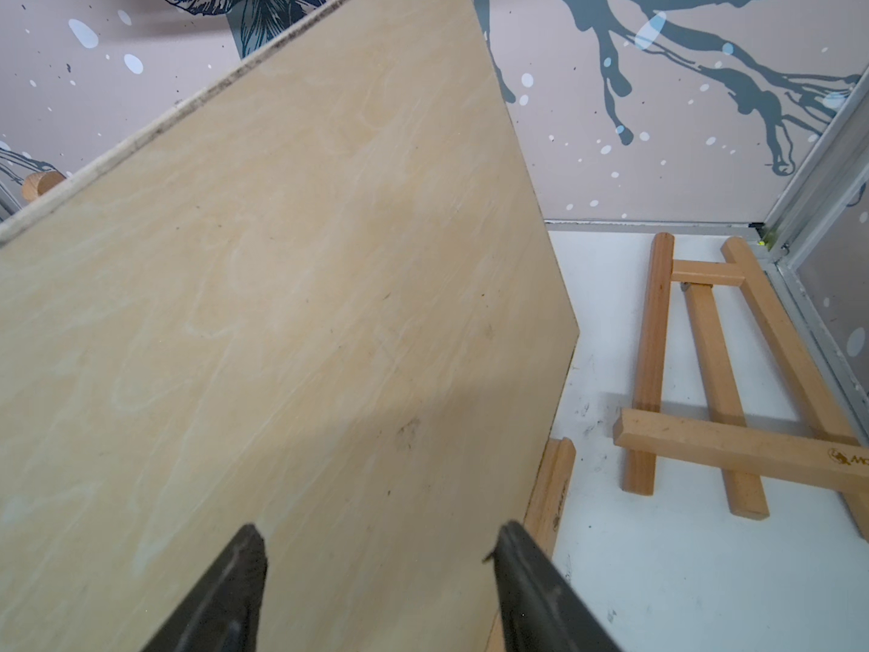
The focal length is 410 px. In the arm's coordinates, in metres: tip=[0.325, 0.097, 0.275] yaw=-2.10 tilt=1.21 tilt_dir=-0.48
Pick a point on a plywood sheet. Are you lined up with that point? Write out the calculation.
Plywood sheet: at (263, 331)
Going straight down, the gripper lands at: (420, 631)
Offset right in the picture ≈ -0.039 m
Offset up in the picture ≈ 0.059 m
Picture right, in the arm's axes = (cos(yaw), sin(yaw)) = (cos(-2.10), sin(-2.10)) = (-0.505, -0.863)
Picture up, in the arm's axes = (-sin(yaw), cos(yaw)) = (0.863, -0.505)
Move = offset right · picture right + offset up · picture up = -0.039 · (-0.505, -0.863) + 0.059 · (0.863, -0.505) = (0.071, 0.004) m
New position = tip + move = (0.325, 0.097) + (0.071, 0.004) = (0.396, 0.101) m
Length of the move = √(0.071² + 0.004²) = 0.071 m
Lined up (within 0.02 m)? 0.071 ≥ 0.02, so no
